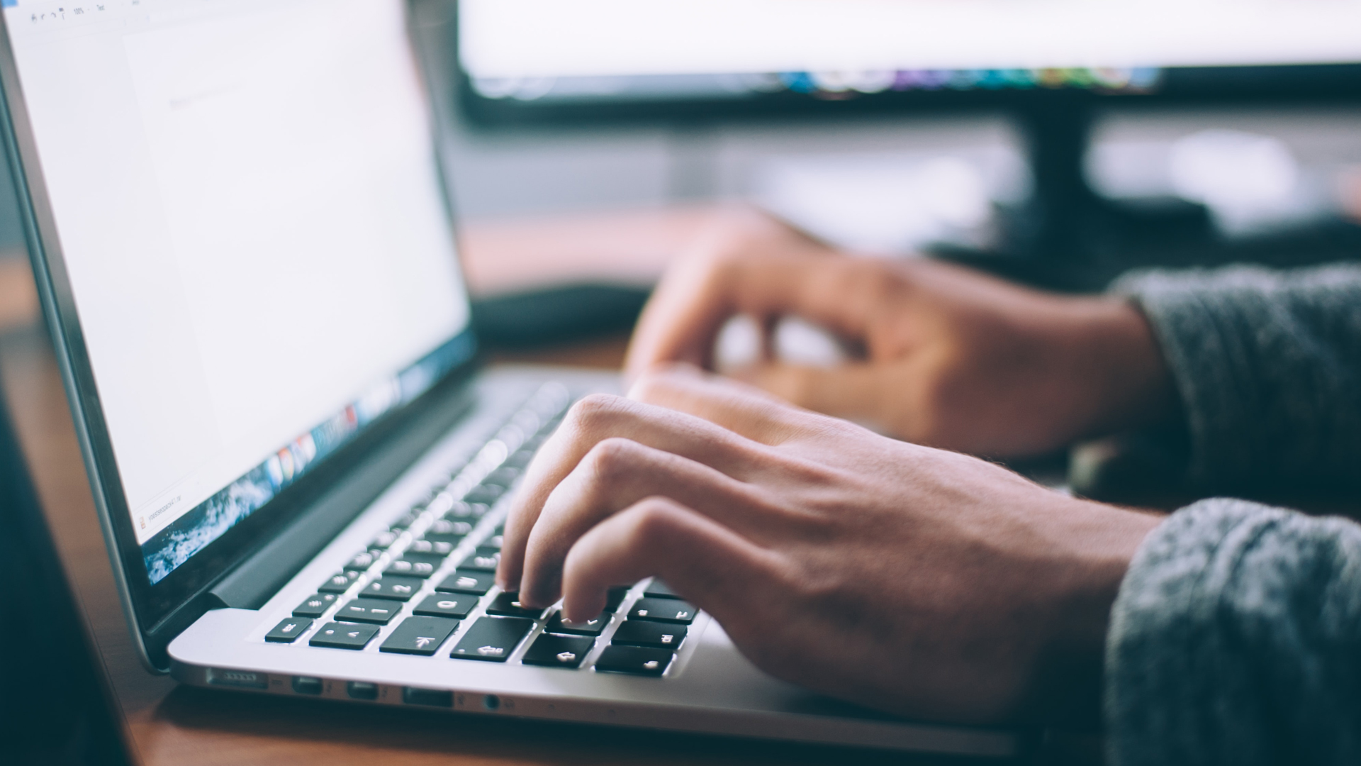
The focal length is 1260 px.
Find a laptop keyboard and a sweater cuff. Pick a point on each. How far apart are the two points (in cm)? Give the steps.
Laptop keyboard: pixel (460, 579), depth ~ 37.9 cm
Sweater cuff: pixel (1195, 369), depth ~ 47.7 cm
Difference in the image plane ~ 26.9 cm
Depth difference = 47.7 - 37.9 = 9.8 cm
Straight-line distance = sqrt(difference in the image plane**2 + depth difference**2) = sqrt(26.9**2 + 9.8**2) = 28.6 cm
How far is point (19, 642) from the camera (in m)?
0.321
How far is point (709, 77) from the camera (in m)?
0.706
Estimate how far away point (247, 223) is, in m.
0.420
